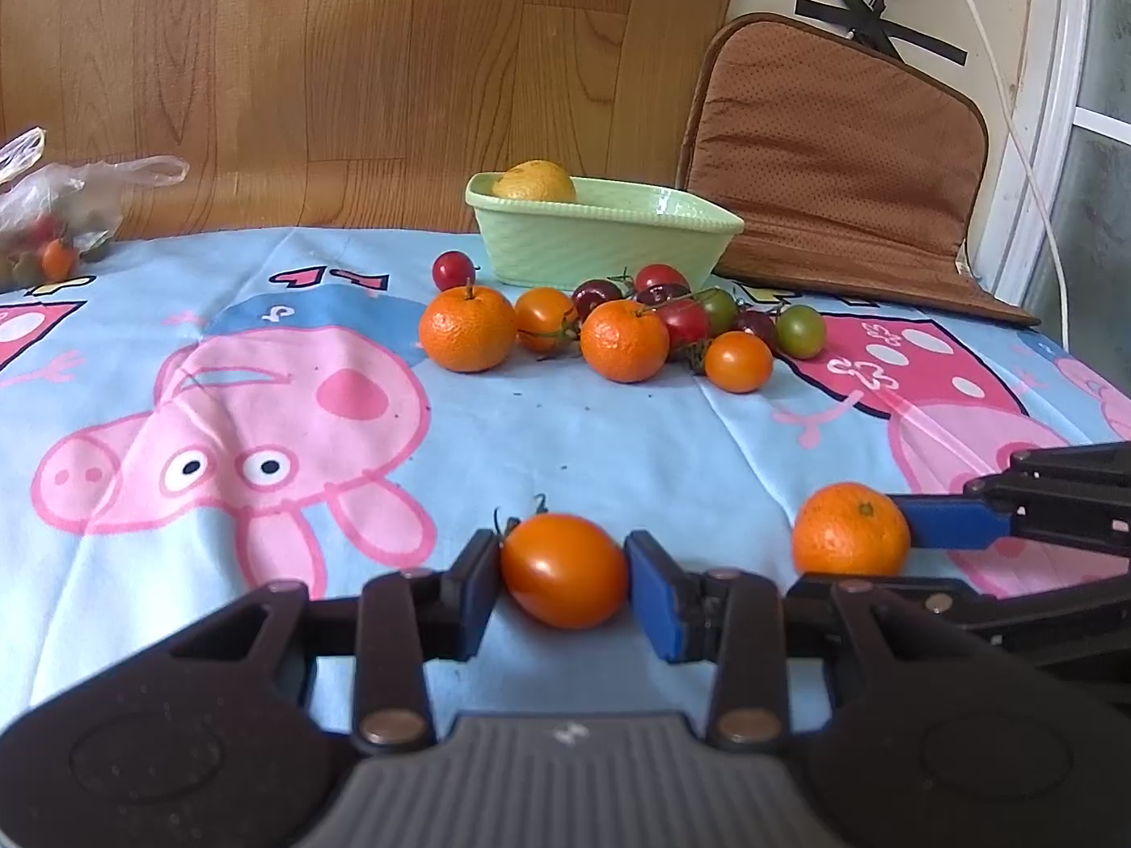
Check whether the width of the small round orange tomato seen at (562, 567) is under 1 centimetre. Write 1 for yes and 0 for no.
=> 0
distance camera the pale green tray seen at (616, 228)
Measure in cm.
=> 33.4 centimetres or so.
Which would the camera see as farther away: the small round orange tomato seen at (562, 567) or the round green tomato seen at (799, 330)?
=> The round green tomato is further away.
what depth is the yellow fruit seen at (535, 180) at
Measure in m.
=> I'd say 0.408 metres.
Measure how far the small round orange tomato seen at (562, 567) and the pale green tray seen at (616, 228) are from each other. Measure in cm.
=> The distance is about 24.0 centimetres.
